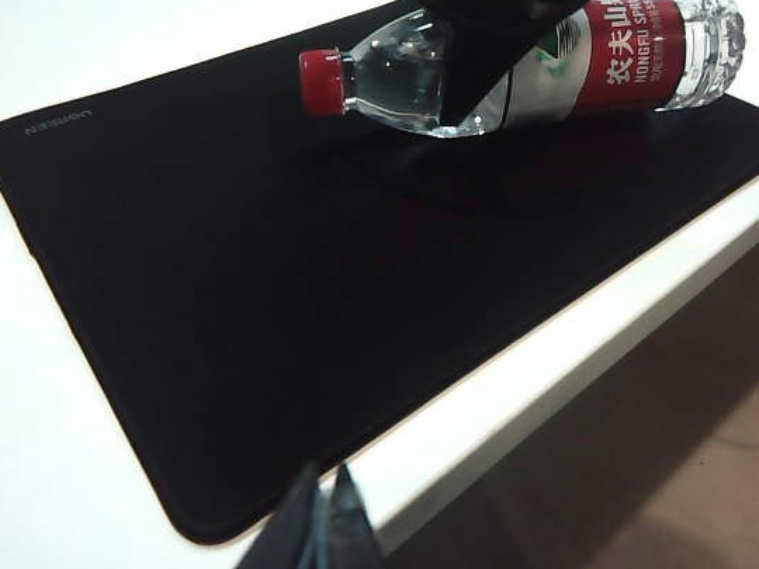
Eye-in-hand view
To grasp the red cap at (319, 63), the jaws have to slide left.
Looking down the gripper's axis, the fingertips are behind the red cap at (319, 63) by 24.1cm.
